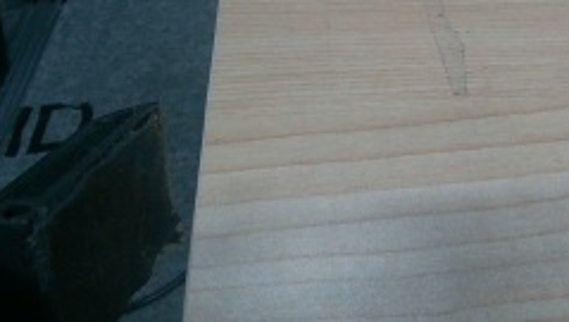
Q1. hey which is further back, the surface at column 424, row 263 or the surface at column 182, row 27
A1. surface at column 182, row 27

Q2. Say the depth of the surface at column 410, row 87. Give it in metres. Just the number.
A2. 0.163

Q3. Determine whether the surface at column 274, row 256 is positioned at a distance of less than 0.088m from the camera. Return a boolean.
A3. false

